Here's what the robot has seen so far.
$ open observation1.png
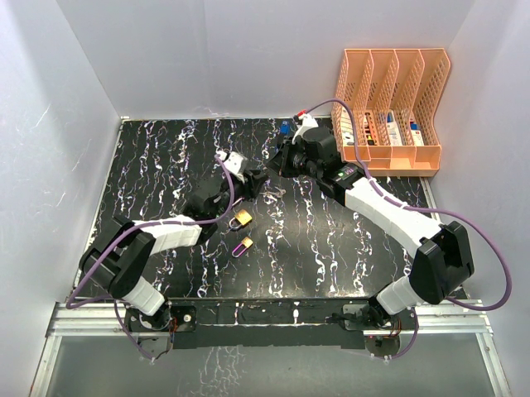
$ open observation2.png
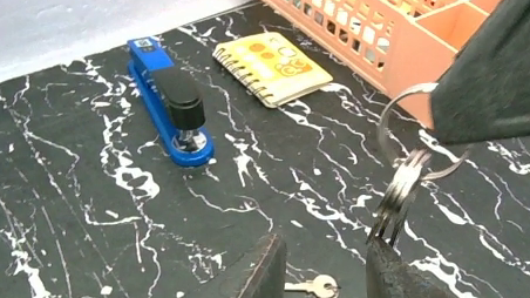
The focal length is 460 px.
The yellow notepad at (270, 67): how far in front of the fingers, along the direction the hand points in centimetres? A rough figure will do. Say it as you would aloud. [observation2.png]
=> thirty-two centimetres
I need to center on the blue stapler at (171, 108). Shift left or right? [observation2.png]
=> left
